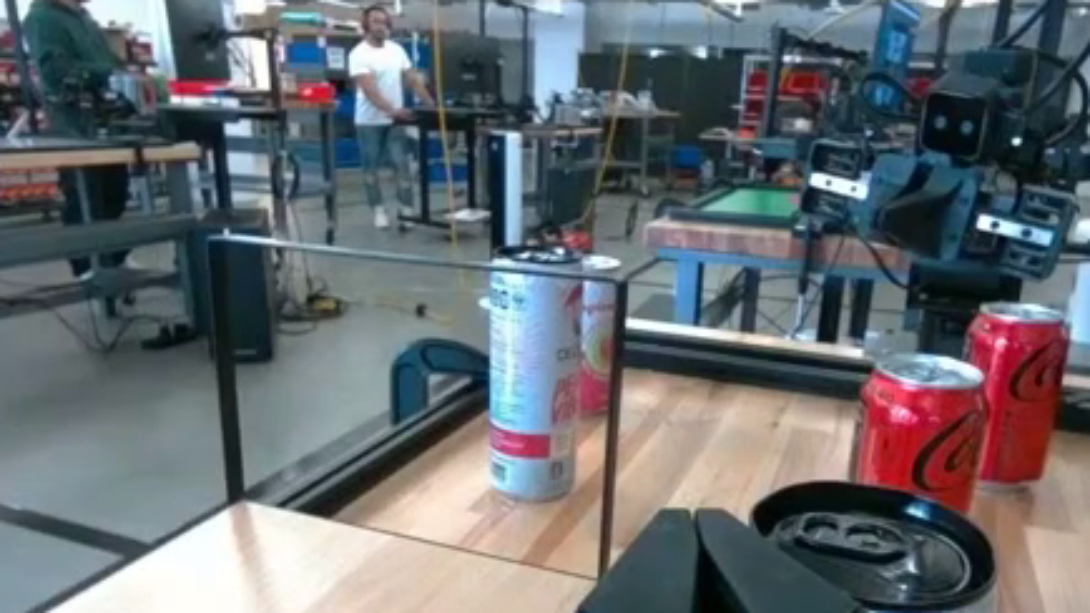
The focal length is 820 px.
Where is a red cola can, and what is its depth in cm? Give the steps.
Pixel: (1015, 350)
Edges: (1018, 302), (1018, 483)
Apparent size = 483 − 302 = 181 px
Physical size ≈ 12.5 cm
Distance from the camera = focal length × physical size ÷ apparent size = 820 × 12.5 ÷ 181 = 56.6 cm
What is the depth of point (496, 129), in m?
4.739
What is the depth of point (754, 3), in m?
4.497
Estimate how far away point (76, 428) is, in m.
2.791
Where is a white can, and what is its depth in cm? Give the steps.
Pixel: (531, 300)
Edges: (491, 374), (576, 374)
Apparent size = 576 − 491 = 85 px
Physical size ≈ 5.3 cm
Distance from the camera = focal length × physical size ÷ apparent size = 820 × 5.3 ÷ 85 = 51.1 cm
